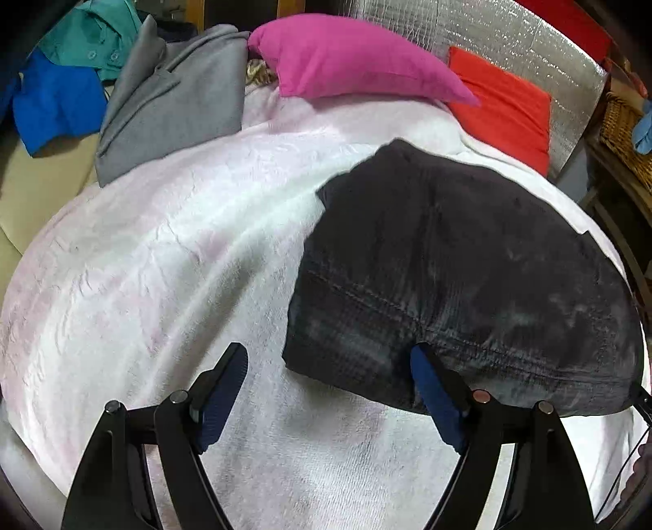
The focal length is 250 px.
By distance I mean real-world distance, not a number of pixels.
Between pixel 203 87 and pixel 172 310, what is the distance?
37.0 cm

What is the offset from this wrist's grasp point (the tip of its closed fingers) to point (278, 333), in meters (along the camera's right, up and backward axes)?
(-0.028, 0.001, -0.017)

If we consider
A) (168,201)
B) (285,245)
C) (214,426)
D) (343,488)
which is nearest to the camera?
(214,426)

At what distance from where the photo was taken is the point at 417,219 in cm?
15.2

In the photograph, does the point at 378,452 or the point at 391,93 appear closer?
the point at 378,452

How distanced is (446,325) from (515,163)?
617mm

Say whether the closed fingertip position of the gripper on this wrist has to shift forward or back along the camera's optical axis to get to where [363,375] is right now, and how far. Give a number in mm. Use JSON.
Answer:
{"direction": "back", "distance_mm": 21}

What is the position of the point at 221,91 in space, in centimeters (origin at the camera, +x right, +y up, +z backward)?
(-16.6, 30.0, -29.8)

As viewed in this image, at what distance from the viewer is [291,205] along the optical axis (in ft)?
0.70

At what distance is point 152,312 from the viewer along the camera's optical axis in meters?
0.15

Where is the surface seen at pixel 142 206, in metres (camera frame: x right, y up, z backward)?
(-0.197, 0.077, -0.213)

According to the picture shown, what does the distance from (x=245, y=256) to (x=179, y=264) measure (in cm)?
5.4

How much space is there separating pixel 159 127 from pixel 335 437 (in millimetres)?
424

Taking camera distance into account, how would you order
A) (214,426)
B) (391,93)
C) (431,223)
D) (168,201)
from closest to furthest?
(214,426) → (431,223) → (168,201) → (391,93)

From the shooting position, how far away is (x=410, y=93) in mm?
321

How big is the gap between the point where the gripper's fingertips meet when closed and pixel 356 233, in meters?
0.06

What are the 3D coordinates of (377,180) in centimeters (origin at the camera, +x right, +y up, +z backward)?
(4.0, 7.3, -17.8)

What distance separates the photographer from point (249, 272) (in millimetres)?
167

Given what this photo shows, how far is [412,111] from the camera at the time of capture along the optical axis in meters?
0.35

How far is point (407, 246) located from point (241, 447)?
5.77 inches

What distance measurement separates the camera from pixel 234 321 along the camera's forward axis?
0.485 feet

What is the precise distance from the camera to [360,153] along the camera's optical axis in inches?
12.13

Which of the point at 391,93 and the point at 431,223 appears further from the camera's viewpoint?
the point at 391,93

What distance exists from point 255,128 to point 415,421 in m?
0.42

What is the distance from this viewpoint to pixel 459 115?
19.96 inches

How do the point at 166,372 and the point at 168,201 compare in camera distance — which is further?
the point at 168,201

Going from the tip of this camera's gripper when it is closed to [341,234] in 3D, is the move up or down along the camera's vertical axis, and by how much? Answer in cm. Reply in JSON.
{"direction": "up", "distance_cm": 5.9}
